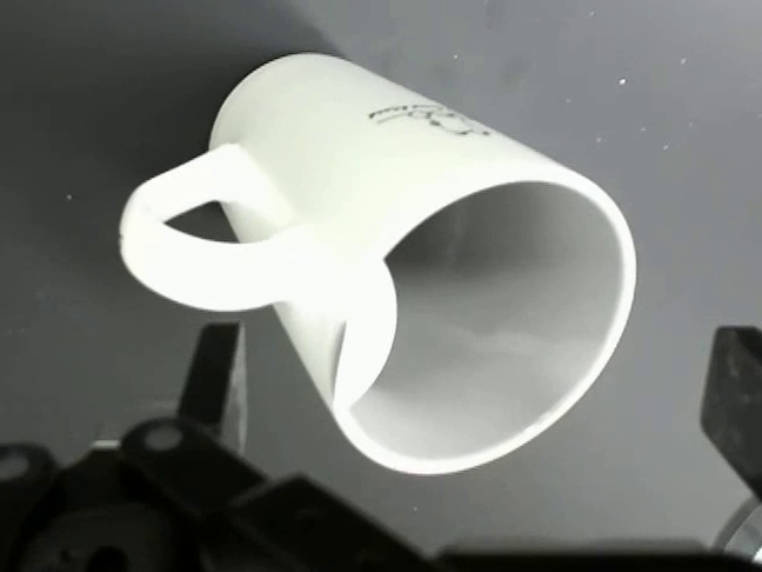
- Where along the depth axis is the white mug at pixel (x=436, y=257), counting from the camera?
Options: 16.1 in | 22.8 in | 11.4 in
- 11.4 in
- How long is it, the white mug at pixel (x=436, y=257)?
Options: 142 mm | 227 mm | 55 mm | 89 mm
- 142 mm
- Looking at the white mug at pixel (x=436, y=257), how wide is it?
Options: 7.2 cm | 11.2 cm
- 7.2 cm
